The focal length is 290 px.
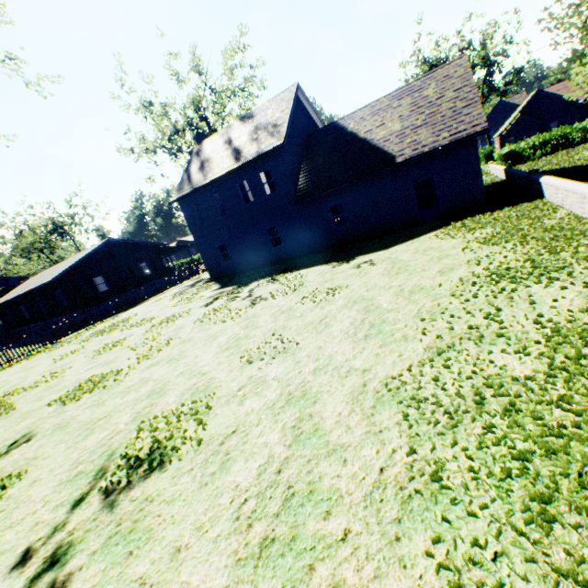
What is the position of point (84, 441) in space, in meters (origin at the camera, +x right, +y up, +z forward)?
(-4.23, -2.97, 5.92)

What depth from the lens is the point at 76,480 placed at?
4785 mm

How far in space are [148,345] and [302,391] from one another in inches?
339

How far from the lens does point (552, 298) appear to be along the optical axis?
5047mm

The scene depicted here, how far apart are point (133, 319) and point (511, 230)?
20.2 metres

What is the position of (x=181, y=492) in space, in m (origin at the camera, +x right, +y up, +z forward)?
(-1.44, -2.55, 3.76)

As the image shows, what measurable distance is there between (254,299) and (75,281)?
23493 mm

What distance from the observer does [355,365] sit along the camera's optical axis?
518cm

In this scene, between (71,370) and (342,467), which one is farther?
(71,370)

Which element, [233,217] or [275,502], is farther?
[233,217]

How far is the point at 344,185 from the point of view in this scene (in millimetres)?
17016

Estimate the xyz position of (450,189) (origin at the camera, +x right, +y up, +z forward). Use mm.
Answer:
(8096, 5390, 15195)

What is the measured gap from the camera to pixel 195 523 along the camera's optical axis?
3.28 m

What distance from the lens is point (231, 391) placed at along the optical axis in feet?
18.9

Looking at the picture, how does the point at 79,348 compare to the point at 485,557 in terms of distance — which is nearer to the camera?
the point at 485,557

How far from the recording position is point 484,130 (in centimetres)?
1359

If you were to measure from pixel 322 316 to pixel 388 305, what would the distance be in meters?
1.77

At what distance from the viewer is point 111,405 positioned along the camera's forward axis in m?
7.14

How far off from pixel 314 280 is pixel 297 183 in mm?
10156

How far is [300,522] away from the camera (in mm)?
2885

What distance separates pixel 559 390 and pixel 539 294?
269 cm

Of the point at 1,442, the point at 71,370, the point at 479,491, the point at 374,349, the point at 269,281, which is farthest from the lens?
the point at 269,281

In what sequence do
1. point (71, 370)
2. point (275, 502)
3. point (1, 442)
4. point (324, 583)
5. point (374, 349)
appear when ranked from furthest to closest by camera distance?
point (71, 370) → point (1, 442) → point (374, 349) → point (275, 502) → point (324, 583)
